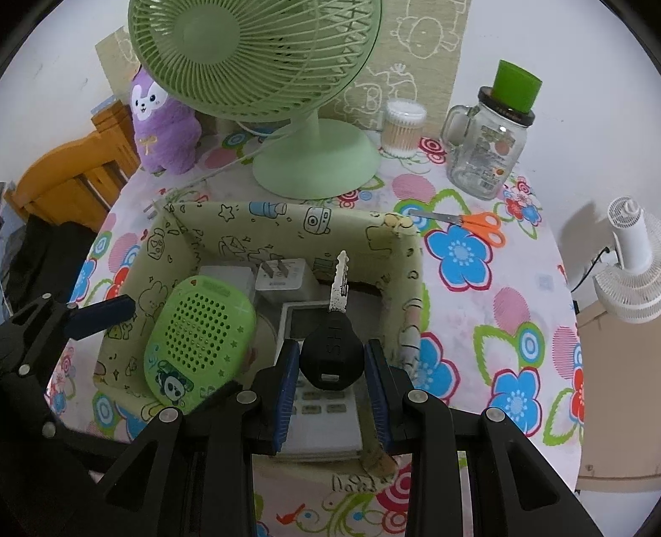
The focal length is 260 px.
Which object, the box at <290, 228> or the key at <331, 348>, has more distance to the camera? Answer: The box.
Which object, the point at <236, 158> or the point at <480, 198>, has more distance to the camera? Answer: The point at <236, 158>.
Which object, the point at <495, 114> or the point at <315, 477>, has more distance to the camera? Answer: The point at <495, 114>.
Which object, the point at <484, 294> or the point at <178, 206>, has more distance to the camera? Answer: The point at <484, 294>.
